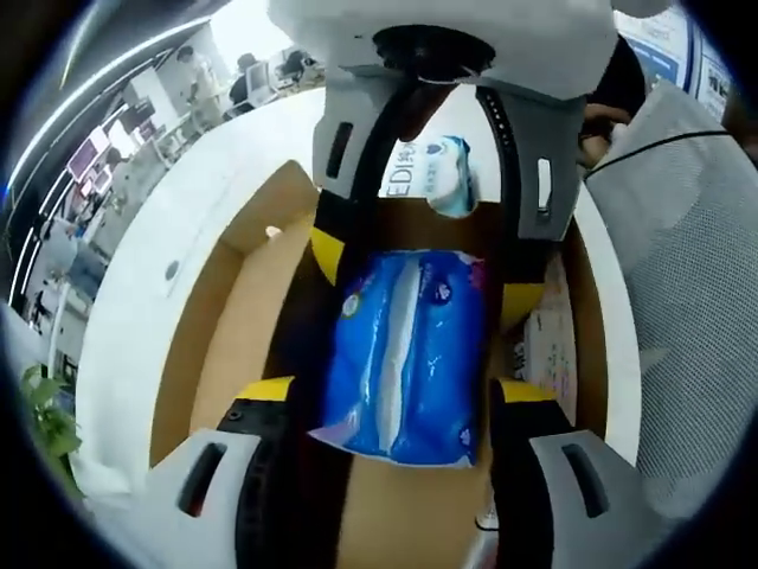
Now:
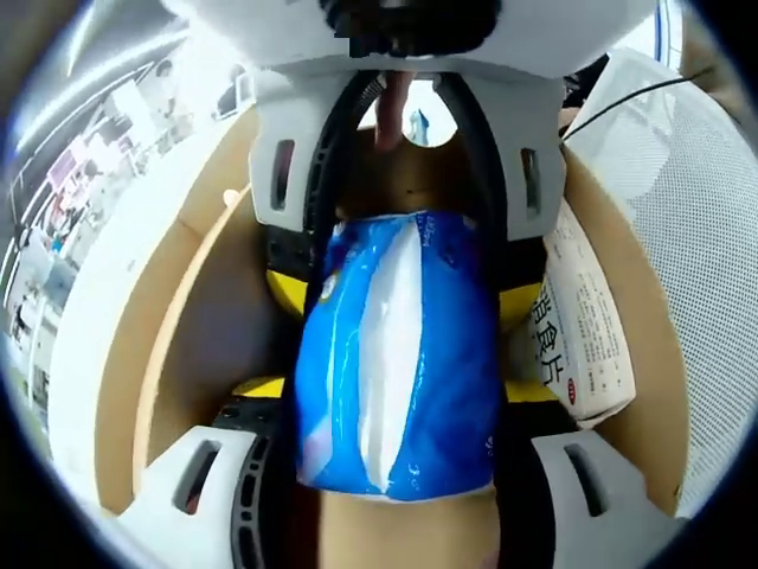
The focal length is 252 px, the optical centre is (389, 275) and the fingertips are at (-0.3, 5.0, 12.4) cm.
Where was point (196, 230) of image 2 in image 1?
[239, 250]
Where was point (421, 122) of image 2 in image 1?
[462, 147]
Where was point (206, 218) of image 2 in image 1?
[249, 242]
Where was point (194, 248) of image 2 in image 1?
[237, 269]
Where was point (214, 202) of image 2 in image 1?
[257, 232]
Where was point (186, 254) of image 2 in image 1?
[230, 274]
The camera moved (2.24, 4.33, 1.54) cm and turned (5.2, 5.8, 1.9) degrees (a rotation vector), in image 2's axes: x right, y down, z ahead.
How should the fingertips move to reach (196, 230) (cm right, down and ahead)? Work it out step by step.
Same point in image 1: (239, 250)
Lens distortion: too large to triangulate
Depth ≈ 18.4 cm
Right of the camera ≈ -18.4 cm
Down from the camera ≈ -4.2 cm
Offset = (right, down, depth) - fingertips = (-18.4, -4.2, 18.4) - (-0.3, 5.0, 12.4) = (-18.1, -9.2, 6.0) cm
Would closing now pinch that exact spot? no
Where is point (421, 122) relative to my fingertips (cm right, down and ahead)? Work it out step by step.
Same point in image 1: (462, 147)
Lens distortion: too large to triangulate
Depth ≈ 19.5 cm
Right of the camera ≈ 2.8 cm
Down from the camera ≈ -13.7 cm
Offset = (right, down, depth) - fingertips = (2.8, -13.7, 19.5) - (-0.3, 5.0, 12.4) = (3.1, -18.7, 7.1) cm
Would closing now pinch that exact spot? no
